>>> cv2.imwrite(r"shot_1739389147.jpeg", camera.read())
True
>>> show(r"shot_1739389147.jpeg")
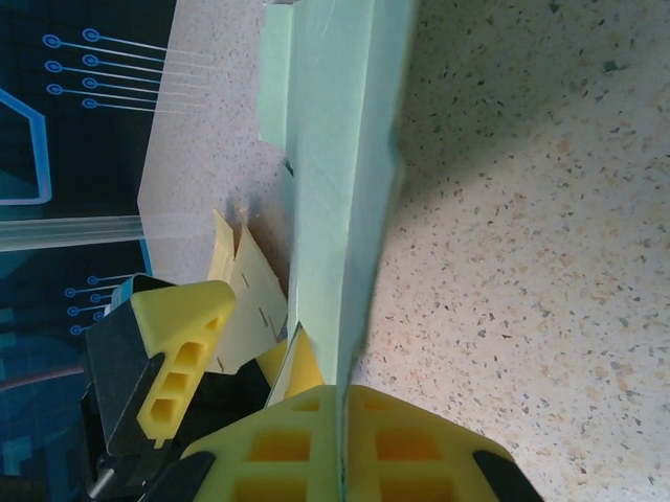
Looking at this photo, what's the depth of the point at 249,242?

~37.3 centimeters

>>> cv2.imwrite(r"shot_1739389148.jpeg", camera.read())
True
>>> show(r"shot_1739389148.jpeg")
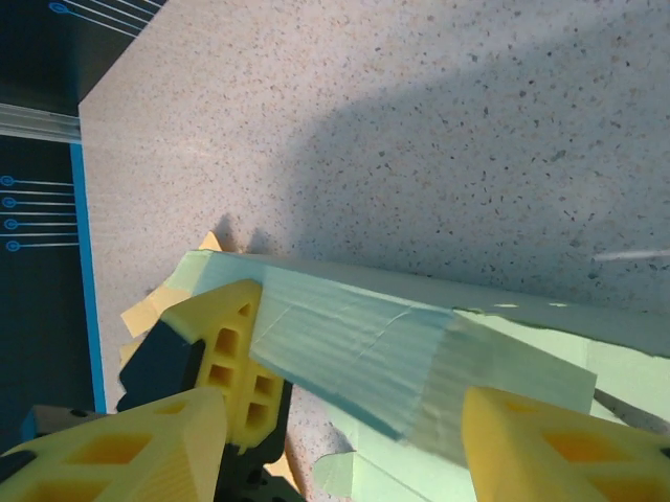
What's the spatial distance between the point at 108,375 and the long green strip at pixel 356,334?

~66.7 centimeters

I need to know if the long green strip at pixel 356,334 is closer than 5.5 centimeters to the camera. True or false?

false

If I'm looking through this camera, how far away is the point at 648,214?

~17.9 centimeters

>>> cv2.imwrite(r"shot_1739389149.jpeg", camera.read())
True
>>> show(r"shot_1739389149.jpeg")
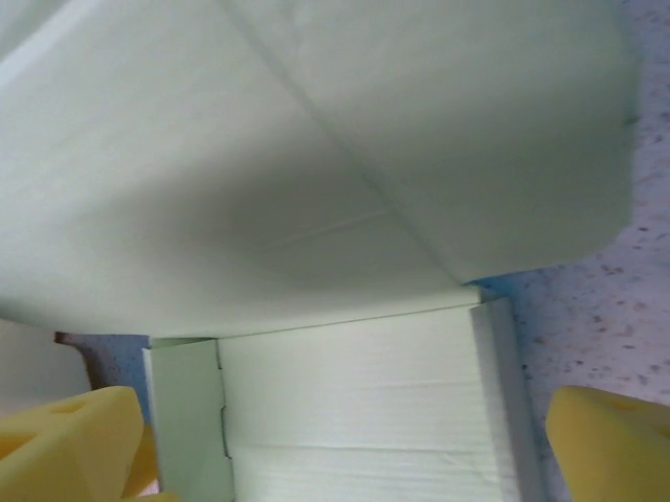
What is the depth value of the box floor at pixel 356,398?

~17.5 centimeters

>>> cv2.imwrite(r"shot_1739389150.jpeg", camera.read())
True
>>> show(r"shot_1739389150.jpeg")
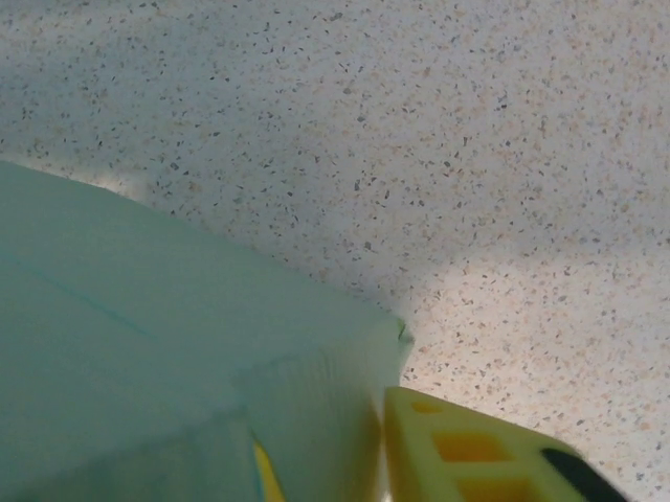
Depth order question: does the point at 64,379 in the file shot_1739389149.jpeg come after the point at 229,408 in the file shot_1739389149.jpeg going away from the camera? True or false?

true

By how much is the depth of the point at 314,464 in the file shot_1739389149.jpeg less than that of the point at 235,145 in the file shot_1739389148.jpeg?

20.2 centimeters

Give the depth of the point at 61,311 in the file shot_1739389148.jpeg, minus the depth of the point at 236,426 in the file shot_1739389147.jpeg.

64.5 centimeters

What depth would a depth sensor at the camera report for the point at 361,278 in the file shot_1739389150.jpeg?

~20.7 centimeters

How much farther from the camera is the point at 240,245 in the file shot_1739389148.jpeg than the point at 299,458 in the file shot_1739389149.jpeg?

20.1 centimeters

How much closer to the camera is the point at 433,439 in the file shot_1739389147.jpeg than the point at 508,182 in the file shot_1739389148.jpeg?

15.1 centimeters

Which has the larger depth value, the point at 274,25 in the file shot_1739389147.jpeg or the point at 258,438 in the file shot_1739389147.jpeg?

the point at 274,25 in the file shot_1739389147.jpeg

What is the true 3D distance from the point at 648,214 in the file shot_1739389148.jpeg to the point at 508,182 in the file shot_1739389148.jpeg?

~6.4 centimeters

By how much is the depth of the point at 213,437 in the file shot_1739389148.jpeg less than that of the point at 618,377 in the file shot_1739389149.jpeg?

4.3 centimeters

